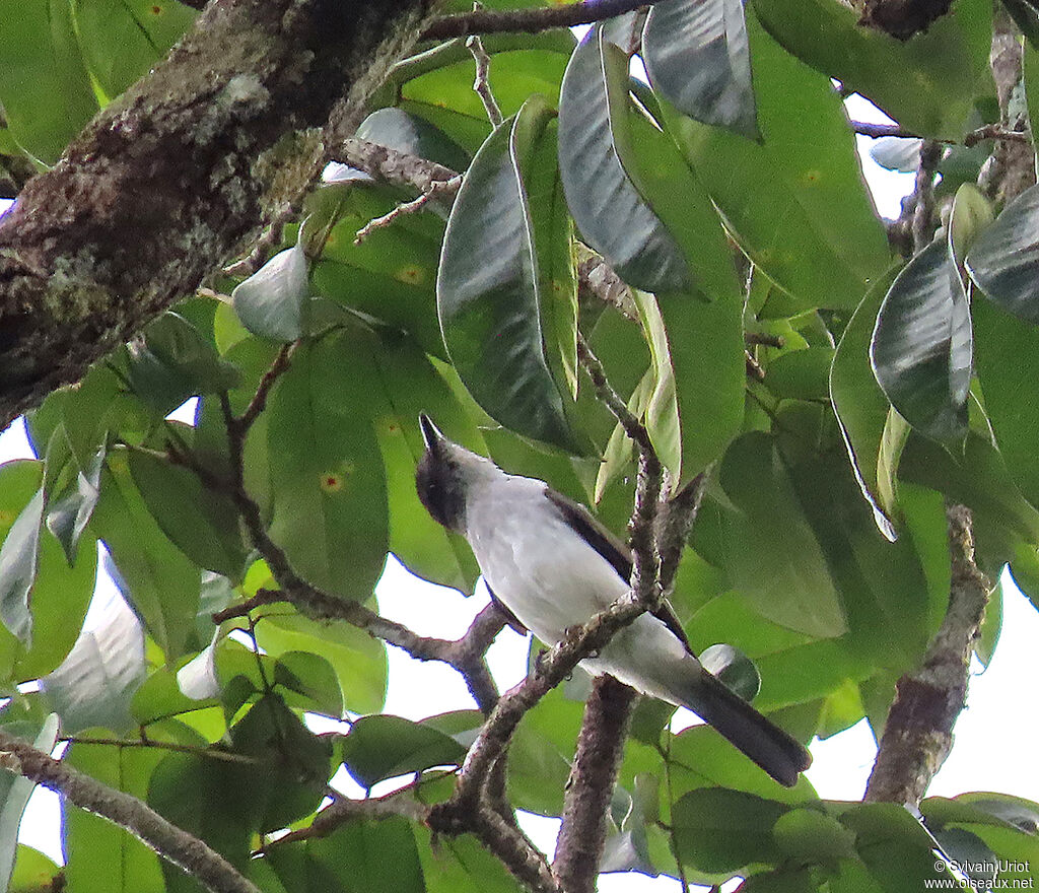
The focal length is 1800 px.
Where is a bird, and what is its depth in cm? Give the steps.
Pixel: (580, 585)
Edges: (419, 425), (795, 777)
Size in pixels = √((795 - 419)² + (777 - 425)²) = 515 px
True size ≈ 16.0 cm
Depth = focal length · true size / size in pixels = 1800 · 16.0 / 515 = 55.9 cm
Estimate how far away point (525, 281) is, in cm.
32.6
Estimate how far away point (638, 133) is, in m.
0.33
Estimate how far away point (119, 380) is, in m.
0.41
